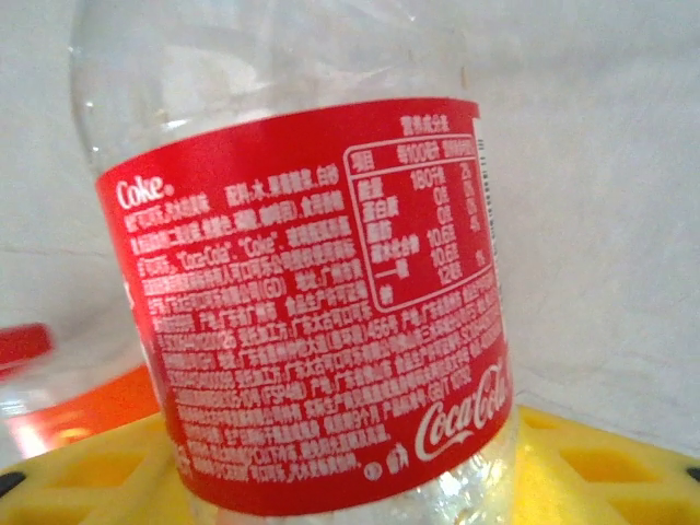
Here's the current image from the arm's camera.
What depth would a depth sensor at the camera report for the surface at (63,257)? Roughly is fine. 19cm
From the camera, how far is the surface at (216,189)? Roughly is fine. 5cm
Does the camera see the surface at (115,393) from a shorter distance than the surface at (144,322)? no
